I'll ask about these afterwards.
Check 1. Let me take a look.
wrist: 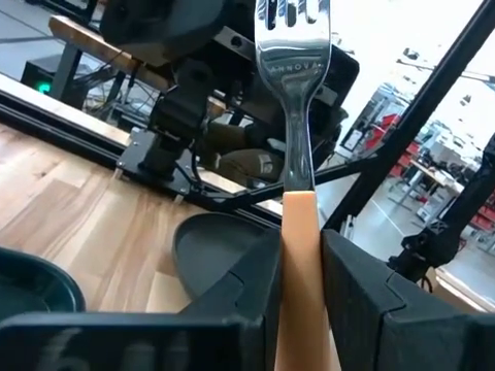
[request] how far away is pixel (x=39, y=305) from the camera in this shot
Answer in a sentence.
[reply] Measured from the camera, pixel (x=39, y=305) is 313 mm away.
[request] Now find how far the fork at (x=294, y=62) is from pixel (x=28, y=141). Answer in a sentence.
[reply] The real-world distance between pixel (x=28, y=141) and the fork at (x=294, y=62) is approximately 549 mm.
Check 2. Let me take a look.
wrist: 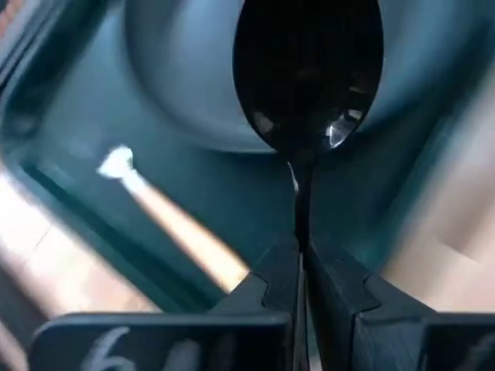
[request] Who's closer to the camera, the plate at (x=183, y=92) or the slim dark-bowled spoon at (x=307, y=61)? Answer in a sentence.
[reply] The nearer to the camera, of the plate at (x=183, y=92) and the slim dark-bowled spoon at (x=307, y=61), is the slim dark-bowled spoon.
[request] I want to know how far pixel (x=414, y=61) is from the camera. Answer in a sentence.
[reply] In camera coordinates, pixel (x=414, y=61) has a depth of 226 mm.
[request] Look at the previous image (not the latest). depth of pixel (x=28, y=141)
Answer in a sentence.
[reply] The range from the camera to pixel (x=28, y=141) is 536 mm.
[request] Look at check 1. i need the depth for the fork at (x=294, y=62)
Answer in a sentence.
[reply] The fork at (x=294, y=62) appears at a camera distance of 115 mm.
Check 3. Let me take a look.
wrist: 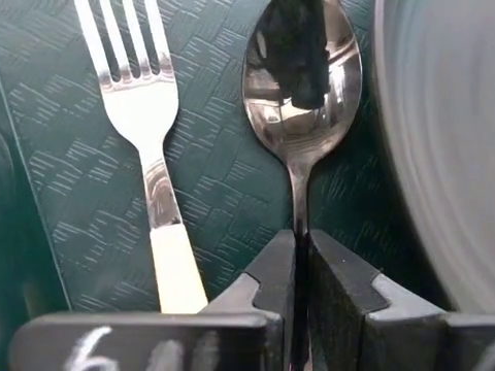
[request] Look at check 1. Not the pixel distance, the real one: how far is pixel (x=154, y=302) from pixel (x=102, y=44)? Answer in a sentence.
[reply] Taking depth into account, pixel (x=154, y=302) and pixel (x=102, y=44) are 1419 mm apart.
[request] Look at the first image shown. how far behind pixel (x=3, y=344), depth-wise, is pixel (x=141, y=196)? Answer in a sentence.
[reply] Relative to pixel (x=3, y=344), pixel (x=141, y=196) is further back by 525 mm.
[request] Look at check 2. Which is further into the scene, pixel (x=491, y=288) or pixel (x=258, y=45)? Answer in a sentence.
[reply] Ranking pixel (x=491, y=288) and pixel (x=258, y=45) by depth, the farther comes out as pixel (x=491, y=288).
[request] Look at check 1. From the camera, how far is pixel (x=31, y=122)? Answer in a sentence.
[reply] Looking through the camera, pixel (x=31, y=122) is about 553 mm away.
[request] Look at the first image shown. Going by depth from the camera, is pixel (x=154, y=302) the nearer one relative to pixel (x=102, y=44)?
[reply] Yes
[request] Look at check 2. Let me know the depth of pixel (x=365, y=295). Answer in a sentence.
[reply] Pixel (x=365, y=295) is at a depth of 63 mm.
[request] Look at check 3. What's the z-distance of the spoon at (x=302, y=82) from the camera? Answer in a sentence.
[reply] The camera is separated from the spoon at (x=302, y=82) by 111 mm.
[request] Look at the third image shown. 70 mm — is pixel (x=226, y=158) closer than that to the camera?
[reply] No
